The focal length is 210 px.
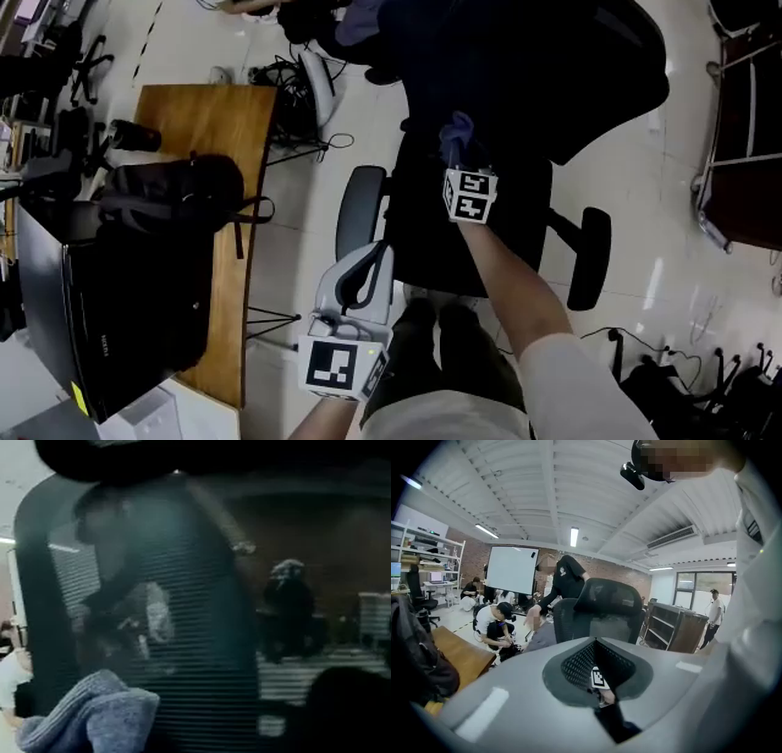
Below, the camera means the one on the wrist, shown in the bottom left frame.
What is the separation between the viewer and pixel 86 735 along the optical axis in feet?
0.230

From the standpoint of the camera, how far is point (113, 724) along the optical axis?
72 mm

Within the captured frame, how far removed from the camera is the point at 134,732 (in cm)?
7.5

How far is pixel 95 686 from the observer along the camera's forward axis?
3.06 inches

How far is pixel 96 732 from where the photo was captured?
6.9cm

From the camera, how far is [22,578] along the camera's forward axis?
0.496 feet

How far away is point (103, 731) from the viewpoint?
70mm
